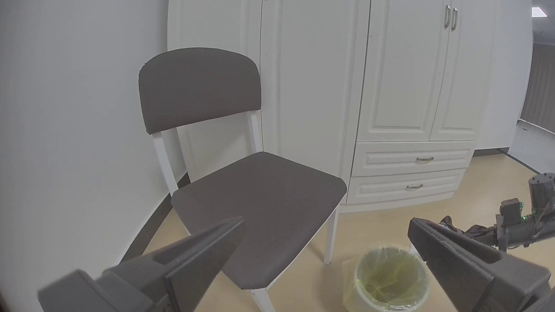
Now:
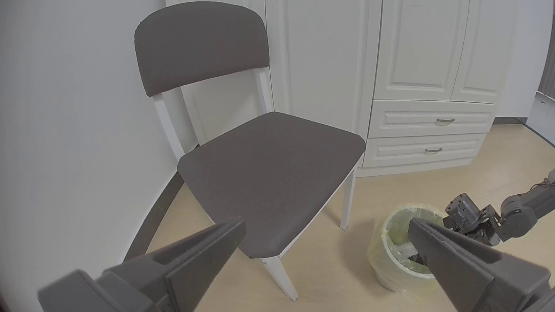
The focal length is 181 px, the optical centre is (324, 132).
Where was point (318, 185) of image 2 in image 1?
[302, 226]
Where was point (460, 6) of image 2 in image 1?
[438, 54]
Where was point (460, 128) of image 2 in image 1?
[439, 165]
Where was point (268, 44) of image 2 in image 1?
[260, 89]
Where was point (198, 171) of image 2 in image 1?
[192, 207]
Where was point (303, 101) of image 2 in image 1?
[291, 142]
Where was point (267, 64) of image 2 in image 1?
[258, 107]
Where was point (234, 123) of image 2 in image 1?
[225, 159]
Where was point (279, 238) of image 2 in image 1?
[267, 272]
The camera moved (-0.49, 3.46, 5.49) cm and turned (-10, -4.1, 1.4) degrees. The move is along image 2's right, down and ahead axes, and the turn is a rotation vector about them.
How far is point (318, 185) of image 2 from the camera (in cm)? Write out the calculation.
In image 1: (302, 226)
Lens distortion: too large to triangulate
Estimated depth ~ 33.3 cm
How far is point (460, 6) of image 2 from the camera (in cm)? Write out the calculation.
In image 1: (438, 54)
Lens distortion: too large to triangulate
Estimated depth ~ 52.9 cm
